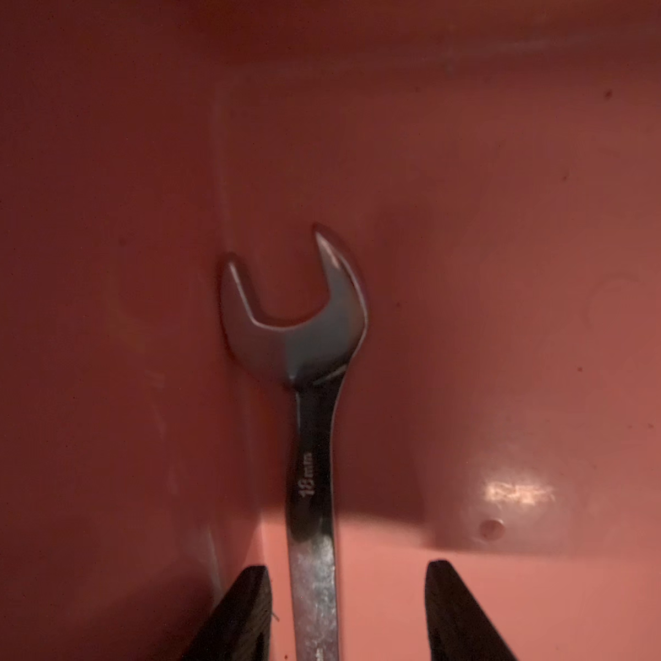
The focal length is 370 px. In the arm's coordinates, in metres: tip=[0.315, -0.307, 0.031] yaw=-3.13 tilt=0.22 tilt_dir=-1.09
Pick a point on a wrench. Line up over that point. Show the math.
Wrench: at (312, 457)
Going straight down, the gripper lands at: (357, 510)
Gap right in the picture: about -0.013 m
Gap up in the picture: about 0.017 m
Picture right, in the arm's axes = (cos(yaw), sin(yaw)) = (cos(-3.13), sin(-3.13)) = (-1.000, -0.012)
Picture up, in the arm's axes = (-sin(yaw), cos(yaw)) = (0.012, -1.000)
Move = gap right * picture right + gap up * picture up = -0.013 * (-1.000, -0.012) + 0.017 * (0.012, -1.000) = (0.013, -0.017) m
Goal = tip + move = (0.315, -0.307) + (0.013, -0.017) = (0.328, -0.324) m
Distance to move = sqrt(0.013^2 + (-0.017)^2) = 0.021 m
Lined up already (within 0.02 m)? 0.021 >= 0.02, so no
